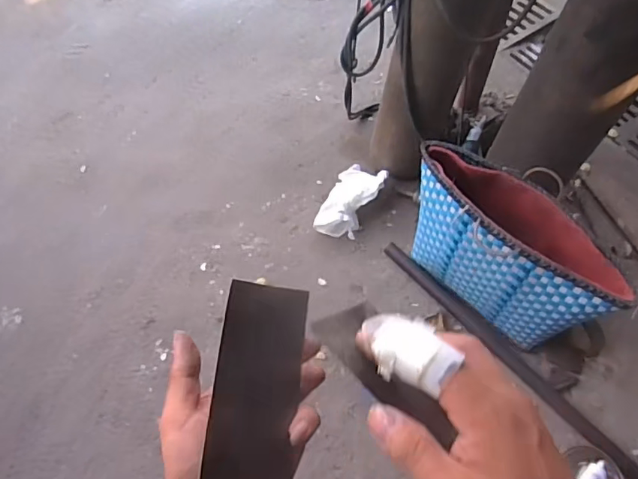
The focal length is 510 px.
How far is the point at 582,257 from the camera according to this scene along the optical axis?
47.94 inches

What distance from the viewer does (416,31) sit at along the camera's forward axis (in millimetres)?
1288

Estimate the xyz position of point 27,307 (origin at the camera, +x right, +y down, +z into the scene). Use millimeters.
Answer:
(-871, 204, 1547)

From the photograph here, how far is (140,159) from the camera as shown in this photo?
1845 millimetres

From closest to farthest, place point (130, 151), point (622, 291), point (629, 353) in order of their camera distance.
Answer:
point (622, 291), point (629, 353), point (130, 151)

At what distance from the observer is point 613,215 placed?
1697 millimetres

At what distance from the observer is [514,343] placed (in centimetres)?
141.3

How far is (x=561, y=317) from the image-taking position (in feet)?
4.063

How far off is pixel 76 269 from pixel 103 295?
0.408ft

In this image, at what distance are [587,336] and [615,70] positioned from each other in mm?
721

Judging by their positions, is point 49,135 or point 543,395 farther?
point 49,135

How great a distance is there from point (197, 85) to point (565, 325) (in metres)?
1.618

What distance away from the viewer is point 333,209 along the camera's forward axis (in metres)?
1.614

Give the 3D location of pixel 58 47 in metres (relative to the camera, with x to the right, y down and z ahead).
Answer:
(-1.088, -0.804, 2.169)

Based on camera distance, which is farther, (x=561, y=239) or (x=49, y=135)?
(x=49, y=135)

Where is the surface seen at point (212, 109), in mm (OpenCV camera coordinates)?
(-413, -505, 2001)

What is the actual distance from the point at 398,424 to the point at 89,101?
6.898 feet

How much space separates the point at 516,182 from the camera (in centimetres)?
130.3

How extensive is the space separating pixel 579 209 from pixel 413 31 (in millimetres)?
853

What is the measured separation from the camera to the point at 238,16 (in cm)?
232.0

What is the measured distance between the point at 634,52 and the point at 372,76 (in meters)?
1.086

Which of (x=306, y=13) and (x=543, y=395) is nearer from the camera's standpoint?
(x=543, y=395)

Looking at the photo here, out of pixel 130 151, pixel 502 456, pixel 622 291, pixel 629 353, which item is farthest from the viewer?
pixel 130 151
